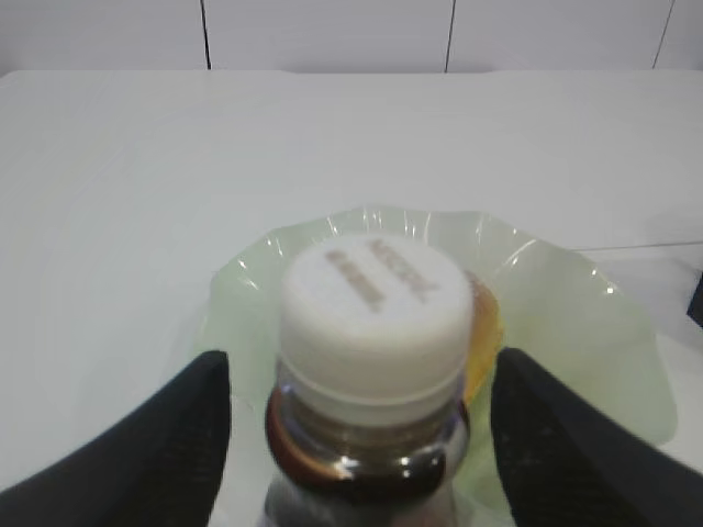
**What's the range from the camera to point 171,448? Answer in meters.**
Looks like 0.09 metres.

**What's the range from the camera to point 471,144? Answer in meters.**
Looks like 0.63 metres.

**What's the range from the camera to point 427,464? Answer in meters.**
Looks like 0.09 metres.

**What's the range from the camera to point 654,352? Answer in meters.**
Looks like 0.24 metres.

